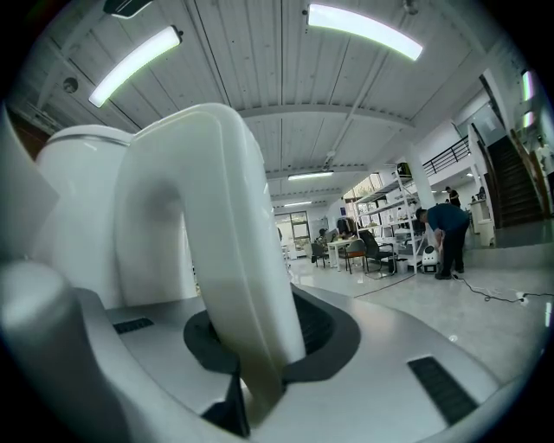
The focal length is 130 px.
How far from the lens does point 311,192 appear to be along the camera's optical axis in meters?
4.71

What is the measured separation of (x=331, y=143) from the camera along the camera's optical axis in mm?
2489

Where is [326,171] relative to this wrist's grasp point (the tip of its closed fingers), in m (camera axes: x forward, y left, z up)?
(2.972, -1.213, 1.293)

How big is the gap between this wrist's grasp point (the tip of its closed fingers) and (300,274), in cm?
384.8

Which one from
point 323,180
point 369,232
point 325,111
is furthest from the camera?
point 323,180

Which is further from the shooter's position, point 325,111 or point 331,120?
point 331,120

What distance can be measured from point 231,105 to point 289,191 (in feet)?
11.11

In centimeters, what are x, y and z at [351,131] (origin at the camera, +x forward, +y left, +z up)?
(214.2, -144.2, 177.9)

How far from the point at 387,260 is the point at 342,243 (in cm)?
121.2

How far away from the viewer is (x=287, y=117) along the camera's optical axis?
1.60 m

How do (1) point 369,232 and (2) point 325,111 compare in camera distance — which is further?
(1) point 369,232

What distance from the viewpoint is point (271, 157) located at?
284.6 centimetres

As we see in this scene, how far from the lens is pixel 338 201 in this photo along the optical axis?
4981 mm

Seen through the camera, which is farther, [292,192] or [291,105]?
[292,192]

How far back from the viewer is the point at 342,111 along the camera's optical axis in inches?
60.36

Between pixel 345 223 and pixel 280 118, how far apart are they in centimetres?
400.7

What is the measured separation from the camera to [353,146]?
102.74 inches

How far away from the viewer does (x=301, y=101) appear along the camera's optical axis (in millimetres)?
1520

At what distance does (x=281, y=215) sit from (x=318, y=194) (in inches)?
63.69

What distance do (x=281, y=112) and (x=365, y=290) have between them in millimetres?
2973

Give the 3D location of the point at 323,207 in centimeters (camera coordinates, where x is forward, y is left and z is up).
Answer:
(510.4, -179.1, 56.8)

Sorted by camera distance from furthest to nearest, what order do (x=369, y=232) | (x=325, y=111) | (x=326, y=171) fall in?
(x=326, y=171), (x=369, y=232), (x=325, y=111)

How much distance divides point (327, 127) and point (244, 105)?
1.49m

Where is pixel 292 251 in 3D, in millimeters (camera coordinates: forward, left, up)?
(4921, -524, -1130)

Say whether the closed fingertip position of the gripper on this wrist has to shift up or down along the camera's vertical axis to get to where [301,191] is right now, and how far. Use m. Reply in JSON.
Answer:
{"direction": "up", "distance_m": 1.137}

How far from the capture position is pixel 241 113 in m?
1.54
